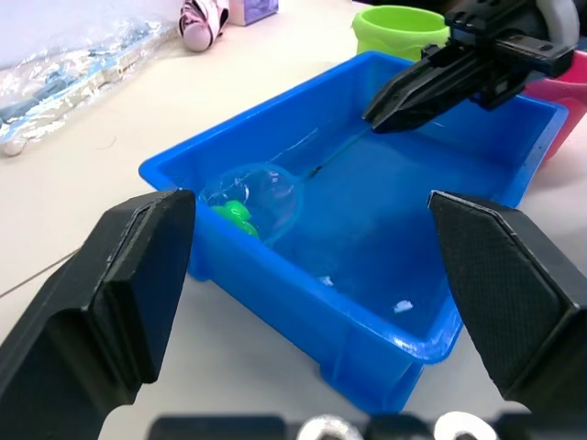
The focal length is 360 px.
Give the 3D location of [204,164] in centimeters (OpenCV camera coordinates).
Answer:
(-6.0, -3.7, 25.7)

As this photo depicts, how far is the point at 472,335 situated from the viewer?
7.8cm

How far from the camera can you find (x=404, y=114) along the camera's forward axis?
0.664ft

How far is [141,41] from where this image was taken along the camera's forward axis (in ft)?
1.823

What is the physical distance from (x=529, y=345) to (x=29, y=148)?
471mm

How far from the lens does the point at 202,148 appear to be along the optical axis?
0.249m

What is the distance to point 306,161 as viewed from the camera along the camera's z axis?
0.343 metres

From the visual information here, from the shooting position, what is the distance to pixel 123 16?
585 mm

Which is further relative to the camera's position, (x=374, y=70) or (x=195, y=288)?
(x=374, y=70)

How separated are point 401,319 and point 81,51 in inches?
21.39

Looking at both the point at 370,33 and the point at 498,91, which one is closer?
the point at 498,91

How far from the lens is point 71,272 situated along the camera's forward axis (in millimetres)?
59

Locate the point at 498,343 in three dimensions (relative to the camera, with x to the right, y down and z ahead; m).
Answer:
(0.040, 0.024, 0.069)

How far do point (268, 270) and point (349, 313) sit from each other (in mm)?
43

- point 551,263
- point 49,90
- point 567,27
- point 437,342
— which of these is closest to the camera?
point 551,263

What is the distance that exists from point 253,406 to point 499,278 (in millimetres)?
169

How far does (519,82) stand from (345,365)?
181mm

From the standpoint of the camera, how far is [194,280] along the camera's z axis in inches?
10.03

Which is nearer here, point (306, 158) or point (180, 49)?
point (306, 158)

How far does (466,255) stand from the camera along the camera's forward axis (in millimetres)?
81

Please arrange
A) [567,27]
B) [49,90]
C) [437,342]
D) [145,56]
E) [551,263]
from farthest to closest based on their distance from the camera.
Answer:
1. [145,56]
2. [49,90]
3. [567,27]
4. [437,342]
5. [551,263]

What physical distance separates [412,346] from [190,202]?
4.12 inches

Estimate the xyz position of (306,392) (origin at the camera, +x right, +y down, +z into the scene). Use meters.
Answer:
(0.009, 0.099, 0.205)
